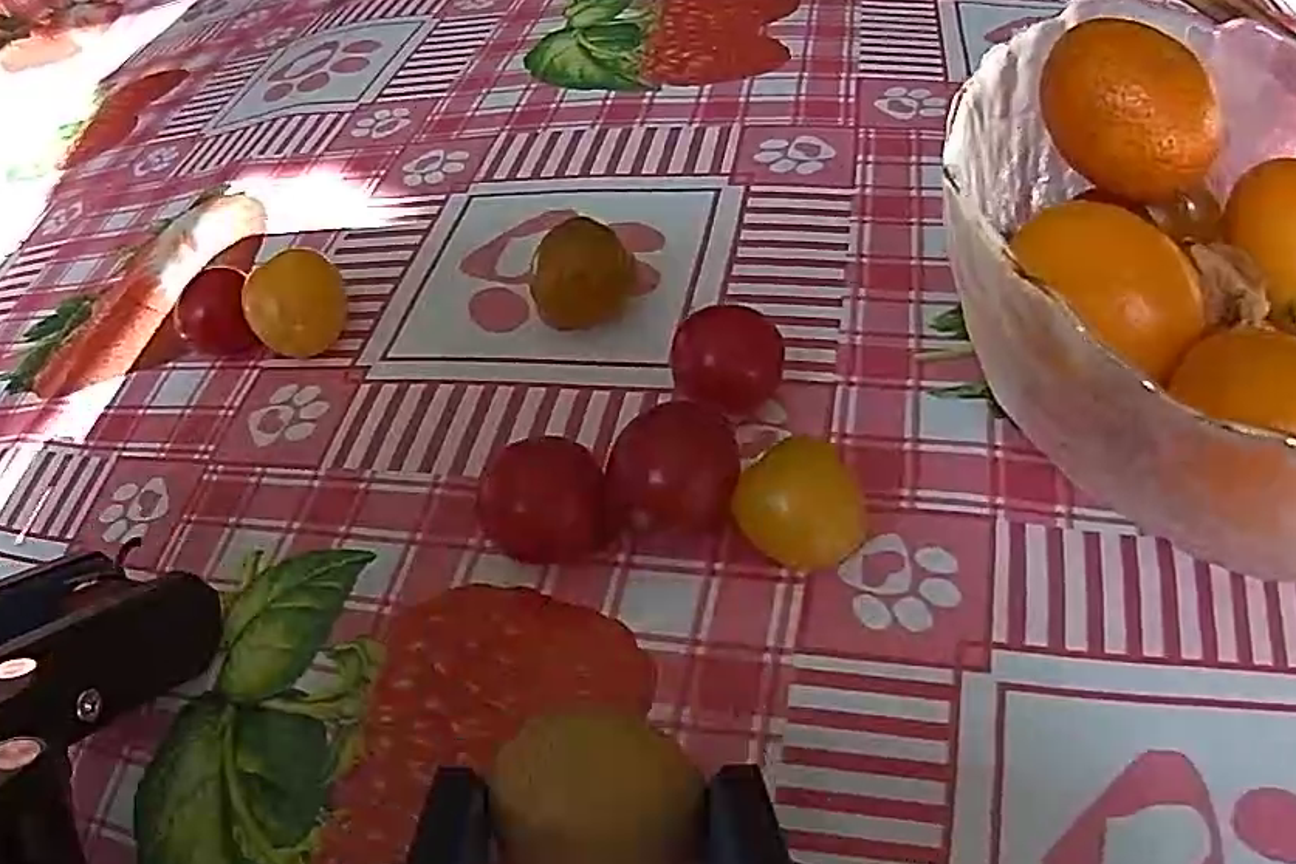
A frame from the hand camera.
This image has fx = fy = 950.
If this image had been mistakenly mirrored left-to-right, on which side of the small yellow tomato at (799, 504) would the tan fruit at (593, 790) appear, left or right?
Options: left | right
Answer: right
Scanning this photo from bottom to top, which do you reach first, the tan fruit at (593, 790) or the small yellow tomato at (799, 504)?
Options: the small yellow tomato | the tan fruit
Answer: the tan fruit
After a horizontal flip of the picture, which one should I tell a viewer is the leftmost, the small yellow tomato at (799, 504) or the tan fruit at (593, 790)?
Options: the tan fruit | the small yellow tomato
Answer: the small yellow tomato
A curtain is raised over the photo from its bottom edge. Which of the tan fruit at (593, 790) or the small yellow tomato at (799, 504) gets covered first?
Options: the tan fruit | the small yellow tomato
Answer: the tan fruit
